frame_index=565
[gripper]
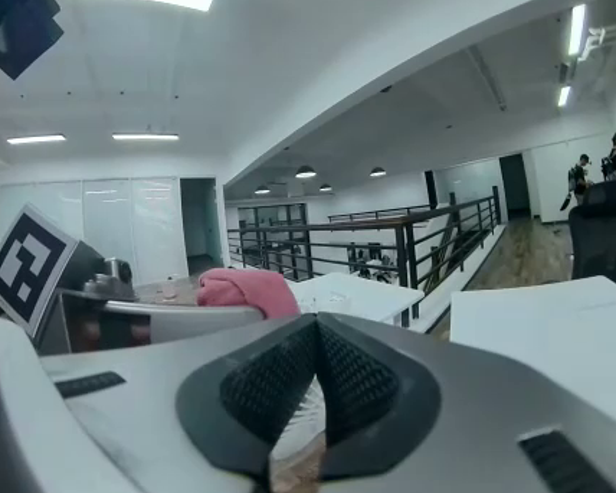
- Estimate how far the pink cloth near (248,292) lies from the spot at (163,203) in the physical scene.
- About 508 centimetres, straight-line.
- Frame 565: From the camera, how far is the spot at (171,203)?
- The depth is 424 centimetres.
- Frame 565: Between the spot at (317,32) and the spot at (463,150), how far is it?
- approx 474 centimetres
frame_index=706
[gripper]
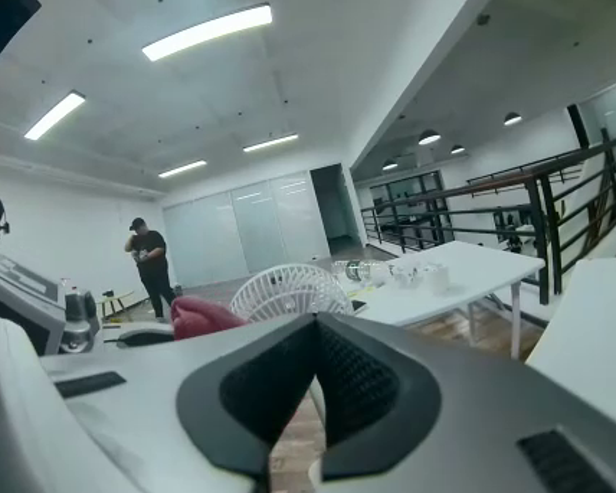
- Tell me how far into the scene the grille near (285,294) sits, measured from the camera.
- 22 centimetres, roughly.
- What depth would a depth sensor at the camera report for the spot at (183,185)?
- It's 502 centimetres away.
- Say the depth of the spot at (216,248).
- I'd say 523 centimetres.
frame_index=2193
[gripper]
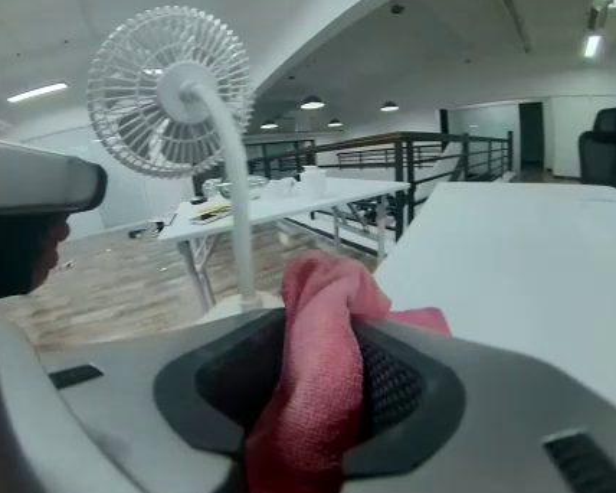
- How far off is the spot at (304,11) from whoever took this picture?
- Its depth is about 143 centimetres.
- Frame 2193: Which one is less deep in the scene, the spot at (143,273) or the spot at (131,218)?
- The spot at (143,273), it seems.
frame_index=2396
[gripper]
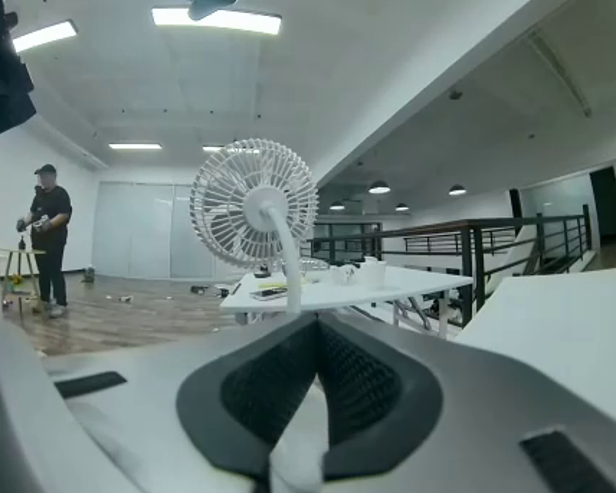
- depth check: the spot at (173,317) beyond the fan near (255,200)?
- Yes.
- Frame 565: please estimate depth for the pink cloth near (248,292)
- The depth is 16 centimetres.
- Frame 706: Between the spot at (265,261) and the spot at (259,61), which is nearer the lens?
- I'd say the spot at (259,61).
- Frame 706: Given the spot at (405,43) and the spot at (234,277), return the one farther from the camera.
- It would be the spot at (234,277).
